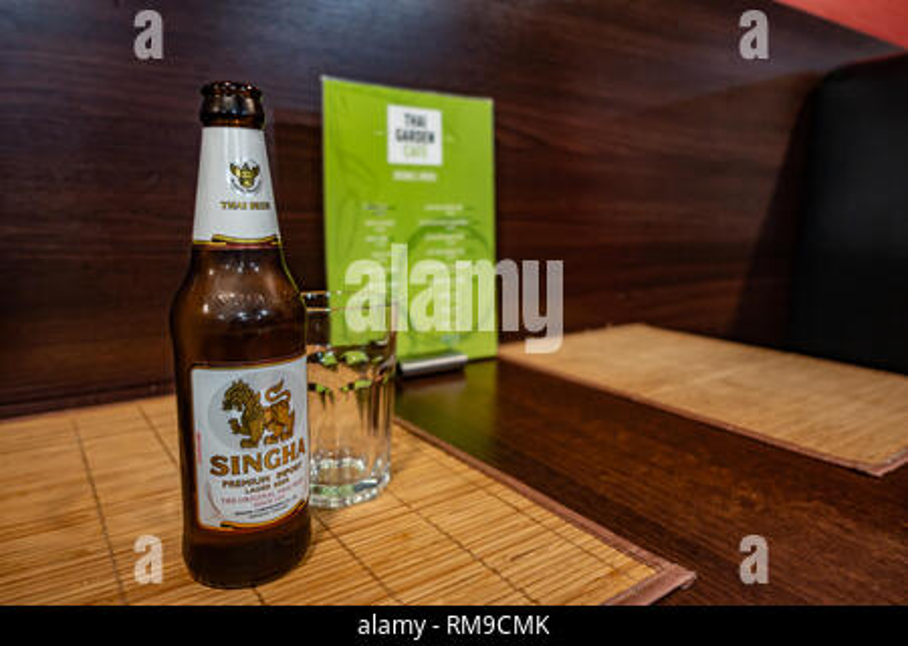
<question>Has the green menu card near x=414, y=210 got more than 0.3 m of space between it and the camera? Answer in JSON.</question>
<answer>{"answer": true}</answer>
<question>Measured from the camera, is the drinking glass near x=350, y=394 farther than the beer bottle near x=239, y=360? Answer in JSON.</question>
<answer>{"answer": true}</answer>
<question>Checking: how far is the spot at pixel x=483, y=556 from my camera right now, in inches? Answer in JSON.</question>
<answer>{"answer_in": 14.2}</answer>
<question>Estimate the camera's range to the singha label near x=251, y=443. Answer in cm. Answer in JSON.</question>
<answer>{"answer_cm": 33.2}</answer>
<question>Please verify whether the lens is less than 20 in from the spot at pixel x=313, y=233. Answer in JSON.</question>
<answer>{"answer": false}</answer>
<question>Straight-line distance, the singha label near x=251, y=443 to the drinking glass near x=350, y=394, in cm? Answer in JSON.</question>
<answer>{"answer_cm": 11.4}</answer>
